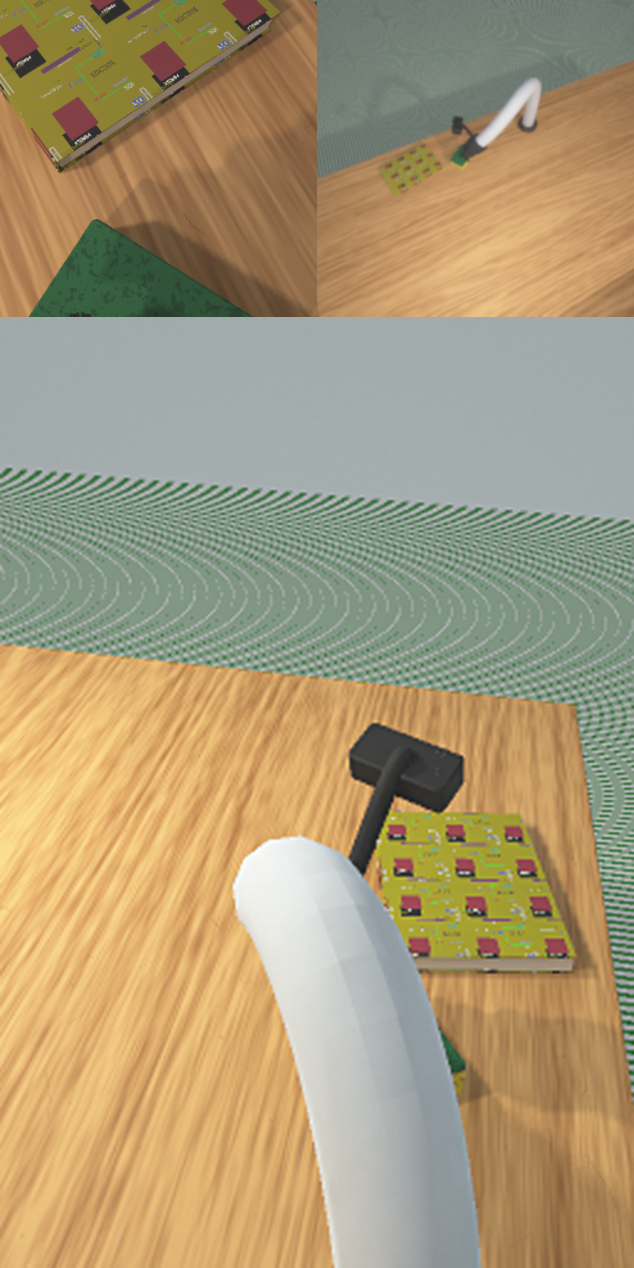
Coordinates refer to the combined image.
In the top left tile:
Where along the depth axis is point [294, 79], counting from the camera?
26.9 centimetres.
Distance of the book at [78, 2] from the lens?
25.6 centimetres.
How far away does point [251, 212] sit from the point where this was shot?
24.0 centimetres.
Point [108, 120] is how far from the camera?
23.2 centimetres.
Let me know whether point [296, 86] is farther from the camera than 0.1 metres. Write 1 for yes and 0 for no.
1
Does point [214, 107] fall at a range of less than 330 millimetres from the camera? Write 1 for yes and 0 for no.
1
